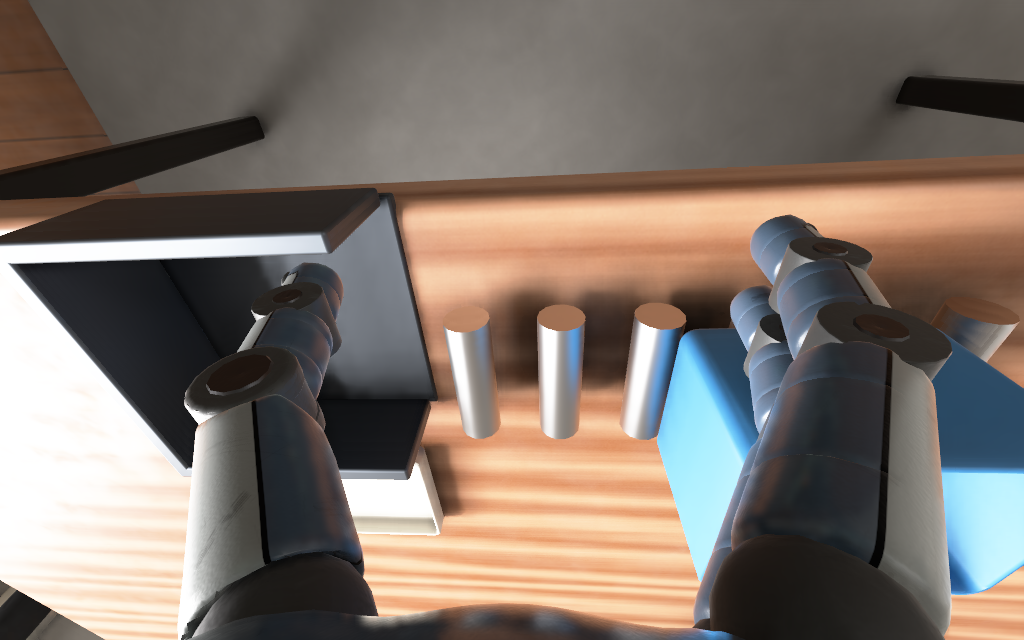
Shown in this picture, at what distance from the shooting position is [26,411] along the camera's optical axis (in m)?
0.321

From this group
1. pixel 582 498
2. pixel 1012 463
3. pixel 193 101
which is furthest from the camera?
pixel 193 101

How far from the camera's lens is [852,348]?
0.199ft

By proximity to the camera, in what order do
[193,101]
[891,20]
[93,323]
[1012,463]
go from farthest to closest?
[193,101] → [891,20] → [93,323] → [1012,463]

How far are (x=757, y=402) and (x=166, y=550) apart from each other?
2.081ft

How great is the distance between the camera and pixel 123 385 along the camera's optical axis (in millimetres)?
207

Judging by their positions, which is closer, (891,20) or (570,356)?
(570,356)

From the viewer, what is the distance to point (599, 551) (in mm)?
400

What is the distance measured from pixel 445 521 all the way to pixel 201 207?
1.083 feet

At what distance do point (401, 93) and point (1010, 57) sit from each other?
4.041 feet

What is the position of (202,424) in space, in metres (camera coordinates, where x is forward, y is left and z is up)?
(0.072, 0.057, -0.019)

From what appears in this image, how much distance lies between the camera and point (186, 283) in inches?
9.34

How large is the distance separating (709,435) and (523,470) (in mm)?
199

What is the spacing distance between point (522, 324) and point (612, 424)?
0.112 m

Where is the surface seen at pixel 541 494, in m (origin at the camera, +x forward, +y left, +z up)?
(0.348, -0.026, -0.155)

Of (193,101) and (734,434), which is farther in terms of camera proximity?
(193,101)

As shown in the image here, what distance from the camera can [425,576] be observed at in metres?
0.455

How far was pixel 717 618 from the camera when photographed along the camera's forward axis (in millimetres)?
40

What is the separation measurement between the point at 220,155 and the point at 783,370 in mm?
1242

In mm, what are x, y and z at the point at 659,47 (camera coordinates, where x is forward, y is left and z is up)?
(794, -299, 553)

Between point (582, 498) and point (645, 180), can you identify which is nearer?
point (645, 180)

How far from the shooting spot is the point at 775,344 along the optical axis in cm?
10.1

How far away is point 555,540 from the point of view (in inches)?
15.45
